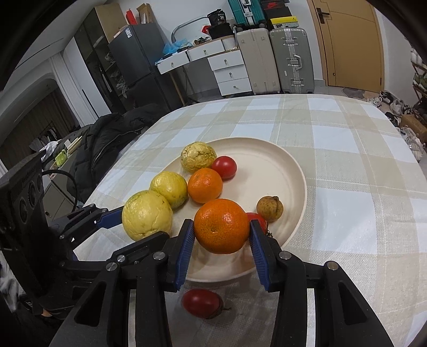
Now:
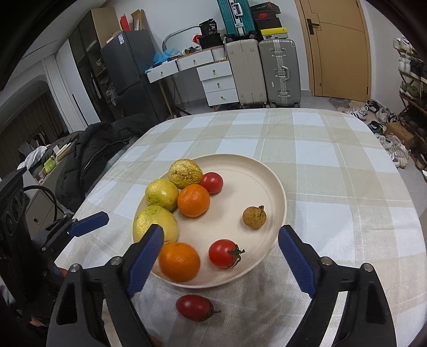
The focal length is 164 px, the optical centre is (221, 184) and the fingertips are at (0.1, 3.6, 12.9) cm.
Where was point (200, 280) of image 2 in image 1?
[210, 274]
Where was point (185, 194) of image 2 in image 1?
[196, 179]
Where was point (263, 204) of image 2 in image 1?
[278, 193]
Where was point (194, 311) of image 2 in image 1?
[202, 307]
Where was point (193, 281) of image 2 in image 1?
[202, 274]
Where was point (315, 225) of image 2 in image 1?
[336, 213]
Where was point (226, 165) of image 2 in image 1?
[241, 149]
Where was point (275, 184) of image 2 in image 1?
[294, 168]
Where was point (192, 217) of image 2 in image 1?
[203, 203]
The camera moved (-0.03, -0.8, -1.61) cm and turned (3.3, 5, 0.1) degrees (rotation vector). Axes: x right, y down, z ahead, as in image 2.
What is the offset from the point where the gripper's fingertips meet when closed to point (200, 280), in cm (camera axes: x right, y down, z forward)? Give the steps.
Match in image 1: (210, 274)
Lens distortion: too large to triangulate
Depth by eye ≈ 14.1 cm
Right of the camera ≈ -2.1 cm
Down from the camera ≈ 9.5 cm
From the fingertips = (right, down, depth) - fingertips = (-2.1, 9.5, 14.1) - (0.1, 3.6, 12.9) = (-2.2, 5.9, 1.2) cm
Is that point where the fingertips would close? no
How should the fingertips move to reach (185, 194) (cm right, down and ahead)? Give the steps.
Match in image 1: (196, 179)
Lens distortion: small
With the camera's turn undone = (196, 179) rotated by (-3.3, -5, -0.1) degrees = (181, 189)
Parallax in y = 189 - 194 = -5 px, too small to triangulate
Depth by eye ≈ 19.2 cm
Right of the camera = (x - centre x) · depth / focal length = (185 - 221) · 19.2 / 164 = -4.2 cm
Down from the camera = (y - centre y) · depth / focal length = (194 - 184) · 19.2 / 164 = 1.2 cm
From the fingertips = (right, down, depth) - fingertips = (-4.2, 1.2, 19.2) - (0.1, 3.6, 12.9) = (-4.3, -2.4, 6.3) cm
Is that point where the fingertips would close? no
